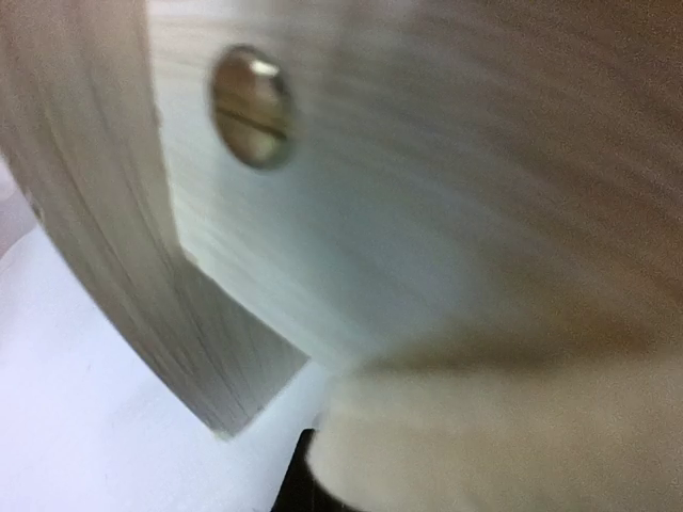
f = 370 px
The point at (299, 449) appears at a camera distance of 8.1 cm.
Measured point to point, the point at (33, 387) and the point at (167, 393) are 5.9 cm apart.
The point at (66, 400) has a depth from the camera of 9.9 cm.
